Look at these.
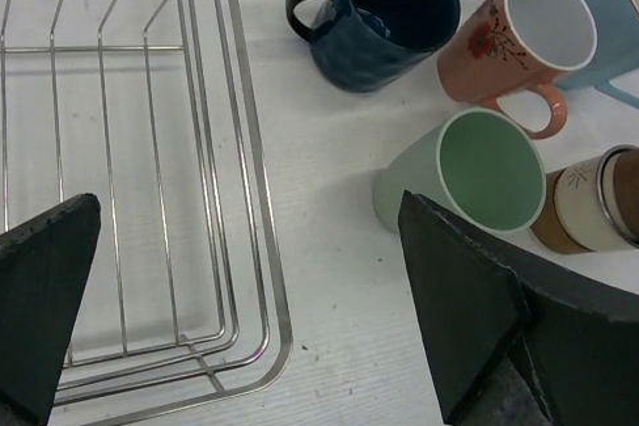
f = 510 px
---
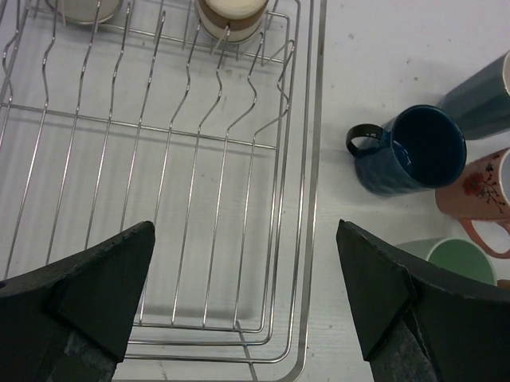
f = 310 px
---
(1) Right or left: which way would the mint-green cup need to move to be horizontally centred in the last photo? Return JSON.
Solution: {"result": "left"}
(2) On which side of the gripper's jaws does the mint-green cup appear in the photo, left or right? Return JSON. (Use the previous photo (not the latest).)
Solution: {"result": "right"}
